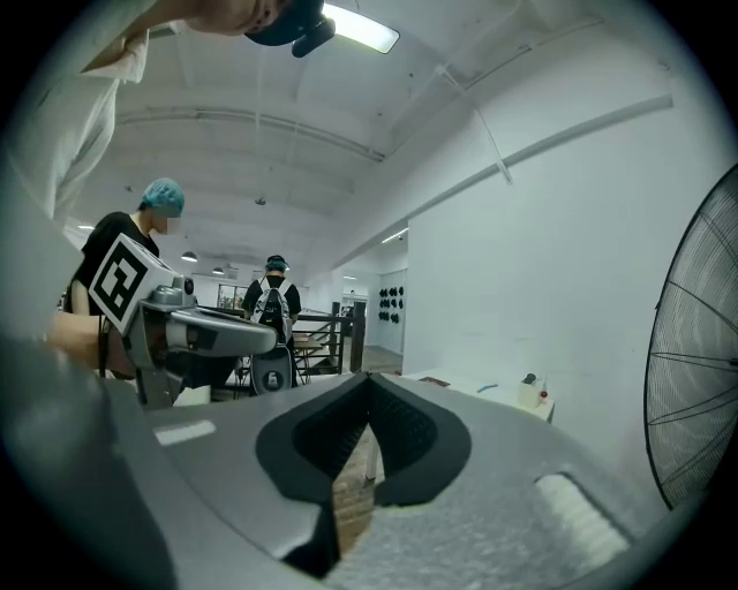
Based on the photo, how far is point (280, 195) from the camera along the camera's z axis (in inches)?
132.84

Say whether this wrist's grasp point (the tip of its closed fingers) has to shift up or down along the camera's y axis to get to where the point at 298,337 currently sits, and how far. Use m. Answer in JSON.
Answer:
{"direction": "down", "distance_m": 0.480}

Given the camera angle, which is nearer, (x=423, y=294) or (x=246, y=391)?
(x=423, y=294)

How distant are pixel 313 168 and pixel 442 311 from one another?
3.157m

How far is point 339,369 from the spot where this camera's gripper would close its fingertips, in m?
2.658

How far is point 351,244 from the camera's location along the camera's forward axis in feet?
9.569

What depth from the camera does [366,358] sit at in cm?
392.5

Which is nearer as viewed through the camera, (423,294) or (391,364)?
(423,294)

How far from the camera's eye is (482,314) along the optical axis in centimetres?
93.7

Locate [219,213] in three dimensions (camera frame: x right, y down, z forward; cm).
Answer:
(-416.9, -215.4, 372.0)

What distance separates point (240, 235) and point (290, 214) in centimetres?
199.2

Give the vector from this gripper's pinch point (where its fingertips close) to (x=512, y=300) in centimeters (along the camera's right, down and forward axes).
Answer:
(77.7, -0.4, 67.8)

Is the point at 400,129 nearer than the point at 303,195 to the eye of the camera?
Yes

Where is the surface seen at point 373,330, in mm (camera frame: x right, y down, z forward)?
(102, 1171, 5121)

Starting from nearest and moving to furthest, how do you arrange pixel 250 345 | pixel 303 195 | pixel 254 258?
pixel 250 345 → pixel 303 195 → pixel 254 258

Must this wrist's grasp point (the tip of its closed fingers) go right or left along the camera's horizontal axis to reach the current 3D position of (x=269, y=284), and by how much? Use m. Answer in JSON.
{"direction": "left", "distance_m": 0.779}

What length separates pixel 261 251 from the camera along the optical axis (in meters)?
5.211

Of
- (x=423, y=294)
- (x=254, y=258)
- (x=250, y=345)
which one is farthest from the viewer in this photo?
(x=254, y=258)

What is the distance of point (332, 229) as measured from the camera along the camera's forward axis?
13.976 ft

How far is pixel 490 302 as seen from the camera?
2.956ft

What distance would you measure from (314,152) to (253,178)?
1.475 metres

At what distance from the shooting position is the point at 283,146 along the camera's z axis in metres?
2.088

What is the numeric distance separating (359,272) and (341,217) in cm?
177.0

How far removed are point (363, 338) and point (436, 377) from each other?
5.649ft

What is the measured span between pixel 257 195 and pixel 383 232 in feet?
10.873

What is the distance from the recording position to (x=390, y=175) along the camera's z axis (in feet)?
6.475

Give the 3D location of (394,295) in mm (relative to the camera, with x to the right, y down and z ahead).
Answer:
(684, 122, 4665)
